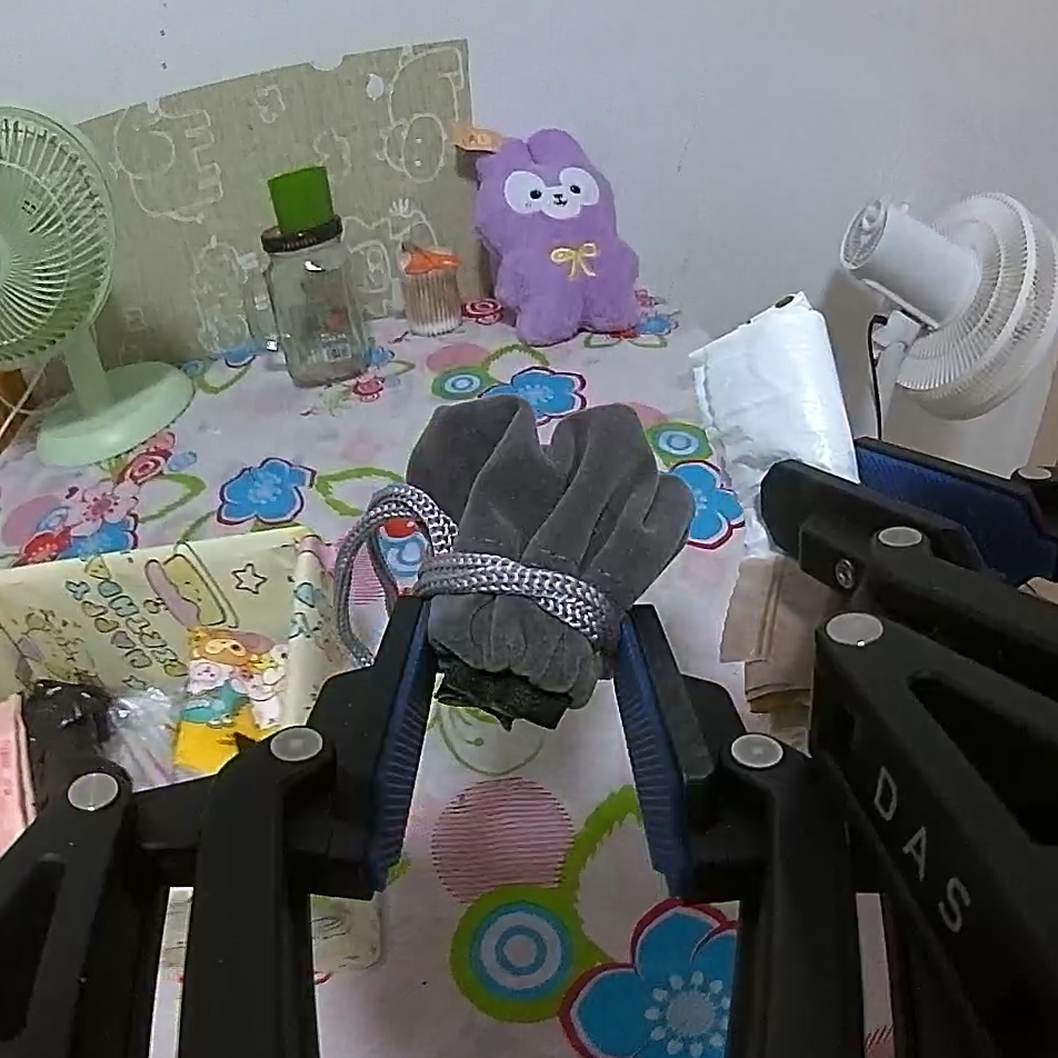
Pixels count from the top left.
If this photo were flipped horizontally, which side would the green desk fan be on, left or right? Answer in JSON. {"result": "right"}
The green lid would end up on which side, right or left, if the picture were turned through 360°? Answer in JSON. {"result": "left"}
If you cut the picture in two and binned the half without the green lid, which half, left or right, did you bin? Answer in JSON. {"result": "right"}
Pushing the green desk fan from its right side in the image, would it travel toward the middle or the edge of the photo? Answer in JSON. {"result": "the edge"}
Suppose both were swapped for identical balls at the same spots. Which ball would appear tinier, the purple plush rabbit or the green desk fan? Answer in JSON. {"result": "the purple plush rabbit"}
